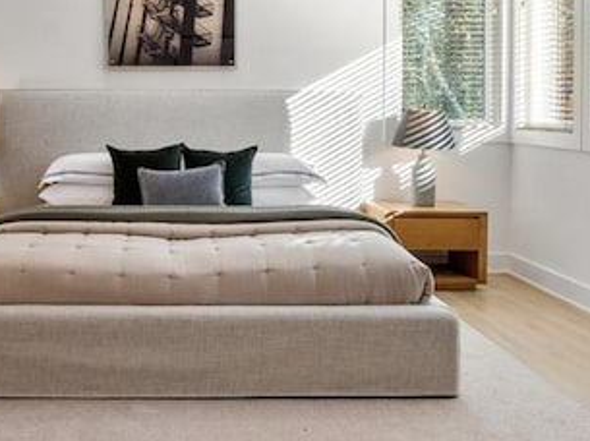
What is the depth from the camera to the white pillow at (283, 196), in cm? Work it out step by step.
Edges: (252, 196), (313, 196)
Physical size across the line of sight ≈ 34.0 cm
Size in pixels = 313 - 252 = 61 px
Focal length ≈ 810 px
Depth = focal length * physical size / size in pixels = 810 * 34.0 / 61 = 451.5 cm
